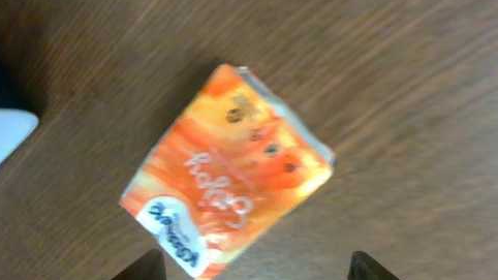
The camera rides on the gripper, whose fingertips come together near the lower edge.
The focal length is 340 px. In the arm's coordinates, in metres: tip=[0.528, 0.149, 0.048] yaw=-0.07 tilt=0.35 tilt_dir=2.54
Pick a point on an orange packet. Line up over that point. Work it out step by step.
Orange packet: at (239, 162)
Spot straight below the gripper: (278, 224)
Error right in the picture ≈ -0.015 m
Error up in the picture ≈ 0.022 m
Picture right, in the arm's axes = (cos(yaw), sin(yaw)) = (cos(-0.07), sin(-0.07)) = (0.998, -0.070)
Picture up, in the arm's axes = (-sin(yaw), cos(yaw)) = (0.070, 0.998)
Move = error right × picture right + error up × picture up = -0.015 × (0.998, -0.070) + 0.022 × (0.070, 0.998) = (-0.013, 0.023) m
Goal = tip + move = (0.528, 0.149) + (-0.013, 0.023) = (0.515, 0.172) m
Length of the move = √((-0.013)² + 0.023²) = 0.026 m
Lined up before moving (within 0.02 m)? 0.026 ≥ 0.02, so no
